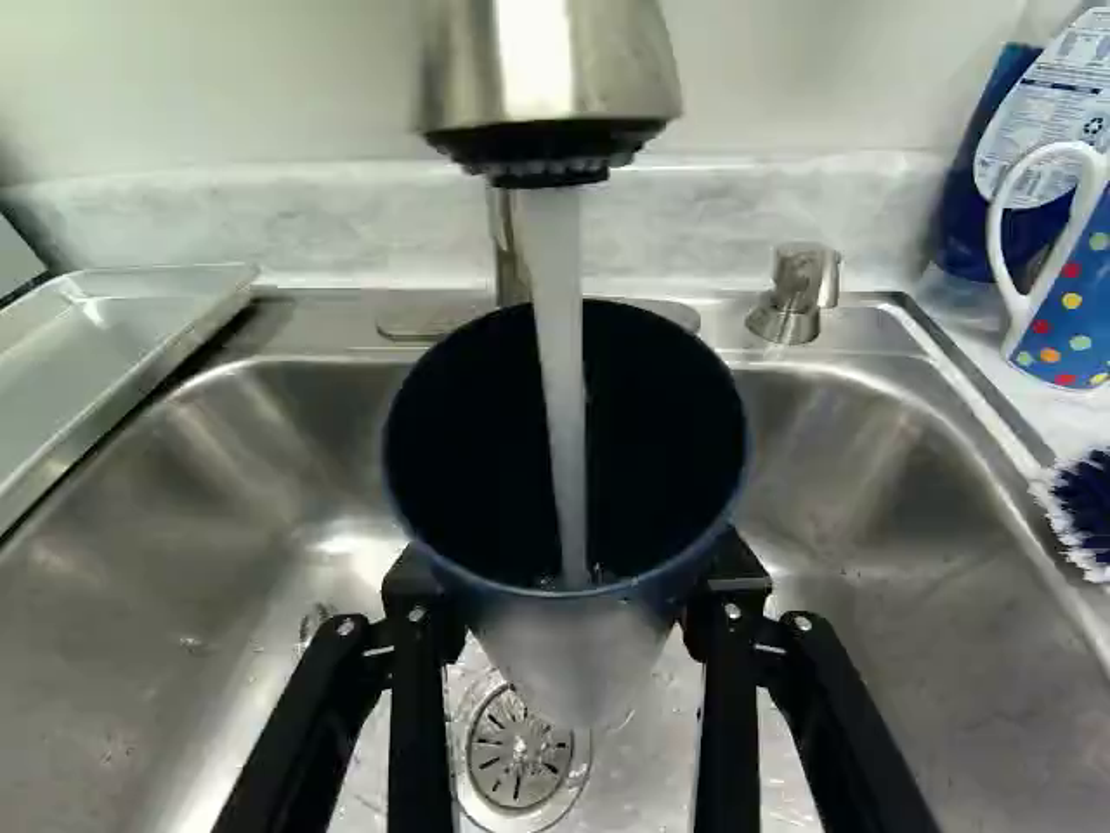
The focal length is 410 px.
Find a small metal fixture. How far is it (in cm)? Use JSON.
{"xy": [798, 295], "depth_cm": 28.8}
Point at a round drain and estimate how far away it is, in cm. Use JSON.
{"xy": [517, 755], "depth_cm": 32.1}
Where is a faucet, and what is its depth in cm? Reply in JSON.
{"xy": [555, 72], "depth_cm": 6.4}
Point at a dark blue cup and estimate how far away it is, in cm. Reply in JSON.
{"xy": [460, 436], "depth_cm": 12.9}
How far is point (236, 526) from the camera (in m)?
0.341
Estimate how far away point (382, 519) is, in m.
0.411
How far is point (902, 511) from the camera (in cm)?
26.3
